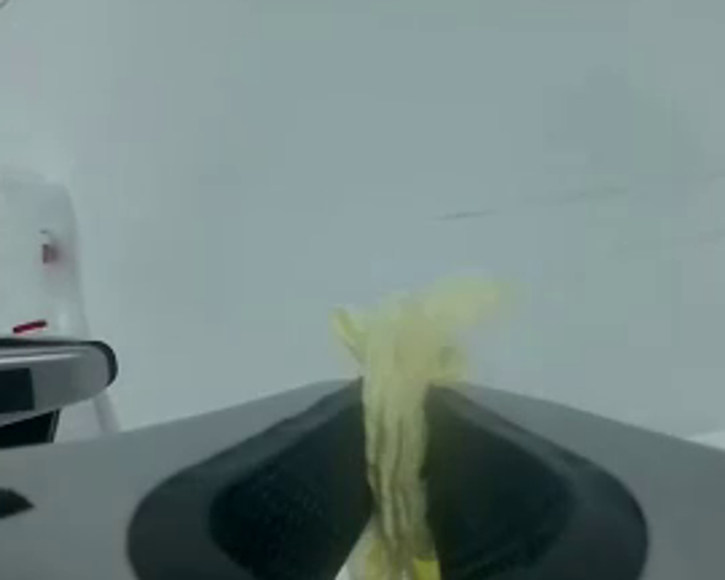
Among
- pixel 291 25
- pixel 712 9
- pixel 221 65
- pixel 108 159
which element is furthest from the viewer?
pixel 108 159

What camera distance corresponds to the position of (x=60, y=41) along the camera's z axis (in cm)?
103.9

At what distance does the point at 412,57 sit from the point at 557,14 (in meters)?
0.294

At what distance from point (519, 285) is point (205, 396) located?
0.800 meters

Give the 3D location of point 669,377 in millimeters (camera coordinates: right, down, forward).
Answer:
(556, 193, 651)

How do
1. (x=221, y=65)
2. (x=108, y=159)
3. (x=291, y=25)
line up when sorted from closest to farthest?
(x=291, y=25) < (x=221, y=65) < (x=108, y=159)

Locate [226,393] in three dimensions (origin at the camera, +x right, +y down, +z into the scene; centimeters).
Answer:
(-32.8, 25.8, 100.8)

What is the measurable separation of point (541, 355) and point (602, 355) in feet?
0.375

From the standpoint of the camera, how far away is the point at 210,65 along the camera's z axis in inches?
33.28

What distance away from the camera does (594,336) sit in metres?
0.686

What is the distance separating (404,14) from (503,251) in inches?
19.98

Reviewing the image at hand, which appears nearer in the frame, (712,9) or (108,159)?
(712,9)

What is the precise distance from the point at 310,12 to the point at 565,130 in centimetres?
59.1

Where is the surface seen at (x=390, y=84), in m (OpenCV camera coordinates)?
(0.050, -0.395, 0.714)

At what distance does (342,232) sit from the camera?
2.674ft

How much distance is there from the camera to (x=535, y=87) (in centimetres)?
62.1

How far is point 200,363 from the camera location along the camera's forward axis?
3.359 feet

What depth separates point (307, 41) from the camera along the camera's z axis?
2.463 ft

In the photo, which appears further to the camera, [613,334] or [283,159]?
[283,159]

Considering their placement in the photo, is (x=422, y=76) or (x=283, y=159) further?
(x=283, y=159)

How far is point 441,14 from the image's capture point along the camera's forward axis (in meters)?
0.646

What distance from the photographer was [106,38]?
958 mm

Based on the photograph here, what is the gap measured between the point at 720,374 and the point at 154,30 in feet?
5.021
